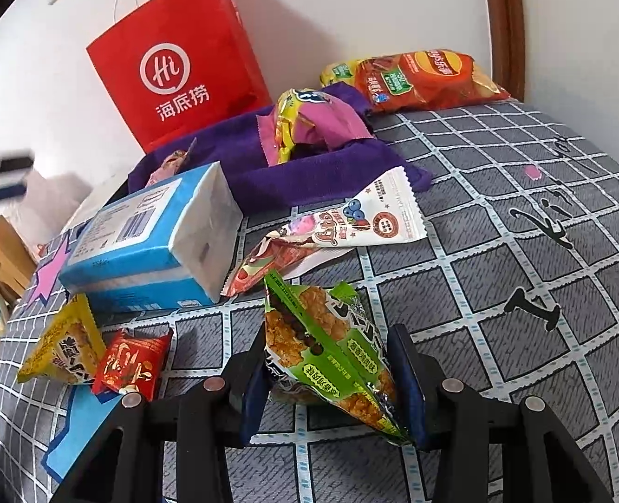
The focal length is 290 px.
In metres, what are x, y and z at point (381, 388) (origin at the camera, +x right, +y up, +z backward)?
(0.022, -0.044, -0.082)

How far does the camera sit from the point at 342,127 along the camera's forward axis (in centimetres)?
19.5

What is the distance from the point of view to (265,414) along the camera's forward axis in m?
0.113

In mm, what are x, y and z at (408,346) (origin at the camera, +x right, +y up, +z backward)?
(34, -33, -90)

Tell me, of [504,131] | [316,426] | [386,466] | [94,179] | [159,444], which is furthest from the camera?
[94,179]

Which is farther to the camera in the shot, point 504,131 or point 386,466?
point 504,131

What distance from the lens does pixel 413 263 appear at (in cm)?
15.3

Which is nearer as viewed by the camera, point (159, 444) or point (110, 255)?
point (159, 444)

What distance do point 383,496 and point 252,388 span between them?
6.7 centimetres

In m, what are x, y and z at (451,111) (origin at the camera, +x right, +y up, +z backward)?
(0.168, 0.172, -0.286)

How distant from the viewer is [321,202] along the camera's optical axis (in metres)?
0.217

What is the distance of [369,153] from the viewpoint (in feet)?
0.632

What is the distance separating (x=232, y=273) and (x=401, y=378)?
0.133 metres

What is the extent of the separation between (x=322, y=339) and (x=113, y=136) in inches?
26.21

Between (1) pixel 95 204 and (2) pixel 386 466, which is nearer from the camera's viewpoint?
(2) pixel 386 466

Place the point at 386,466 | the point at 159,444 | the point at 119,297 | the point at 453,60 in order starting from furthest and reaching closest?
the point at 453,60 > the point at 119,297 > the point at 386,466 > the point at 159,444

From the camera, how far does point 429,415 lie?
0.202ft

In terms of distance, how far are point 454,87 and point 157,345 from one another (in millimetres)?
397

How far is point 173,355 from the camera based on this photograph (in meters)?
0.156

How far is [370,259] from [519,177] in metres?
0.144

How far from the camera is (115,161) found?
53.3 centimetres

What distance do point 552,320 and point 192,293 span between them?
20.0cm

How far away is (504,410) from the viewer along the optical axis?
58 mm
